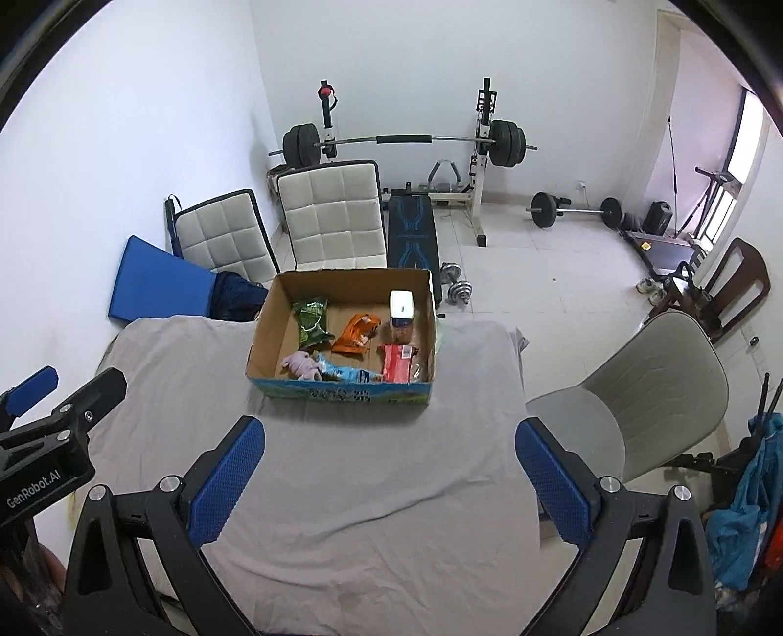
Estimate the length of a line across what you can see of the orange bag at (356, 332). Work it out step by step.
Actual size: about 9.3 cm
Endpoints: (346, 353), (367, 313)
Size in pixels = sqrt((367 - 346)^2 + (353 - 313)^2) = 45 px
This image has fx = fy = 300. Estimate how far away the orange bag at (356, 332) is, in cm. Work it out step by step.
Depth = focal length * actual size / size in pixels = 300 * 9.3 / 45 = 62.0 cm
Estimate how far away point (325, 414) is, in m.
0.559
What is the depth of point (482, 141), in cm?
154.1
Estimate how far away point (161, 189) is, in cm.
83.2
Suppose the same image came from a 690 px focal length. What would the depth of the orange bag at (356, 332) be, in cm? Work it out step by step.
Depth = focal length * actual size / size in pixels = 690 * 9.3 / 45 = 142.6 cm
